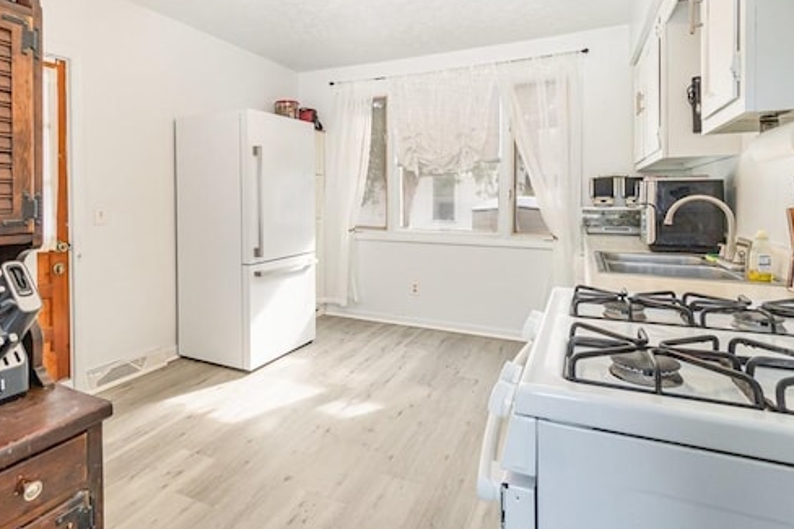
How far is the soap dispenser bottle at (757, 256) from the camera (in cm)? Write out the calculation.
Opposite edges: (758, 230), (761, 282)
Physical span ≈ 20.1 cm
Span in the image = √((761 - 758)² + (282 - 230)²) = 52 px
Focal length ≈ 470 px
Depth = focal length · physical span / span in the image = 470 · 20.1 / 52 = 181.7 cm
